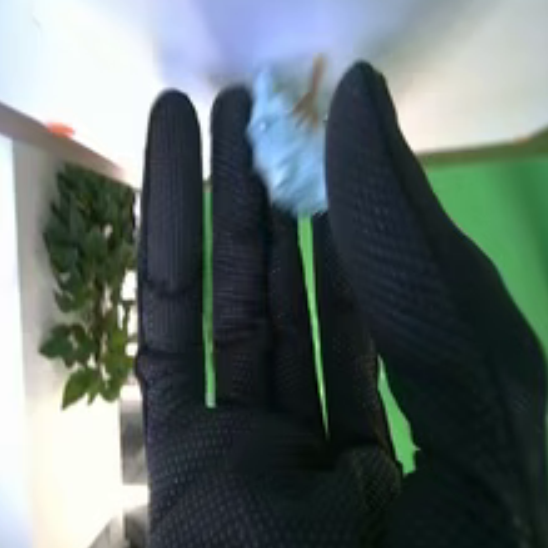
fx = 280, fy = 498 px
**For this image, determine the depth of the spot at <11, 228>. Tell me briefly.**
Roughly 2.17m from the viewpoint.

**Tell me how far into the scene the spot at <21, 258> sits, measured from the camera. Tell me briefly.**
2.24m.

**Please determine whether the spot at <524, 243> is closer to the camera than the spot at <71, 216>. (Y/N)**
Y

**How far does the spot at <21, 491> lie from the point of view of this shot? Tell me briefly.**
2.38m.

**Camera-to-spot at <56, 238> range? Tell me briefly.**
Looks like 2.38m.

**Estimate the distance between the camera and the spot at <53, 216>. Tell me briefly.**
Depth: 2.45m.

